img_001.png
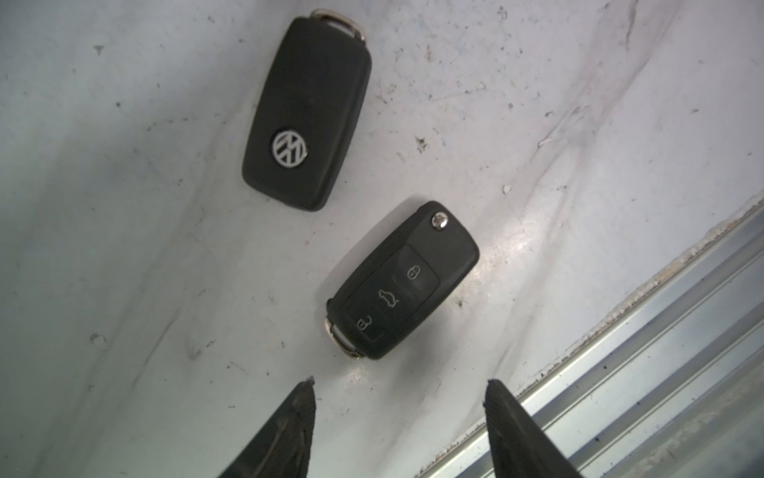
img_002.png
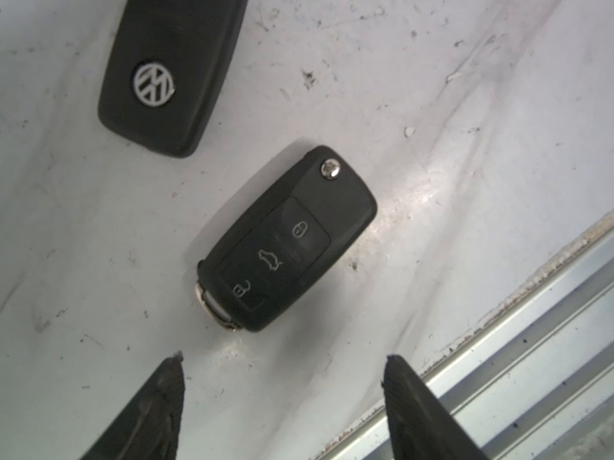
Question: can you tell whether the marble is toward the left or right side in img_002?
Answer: Right.

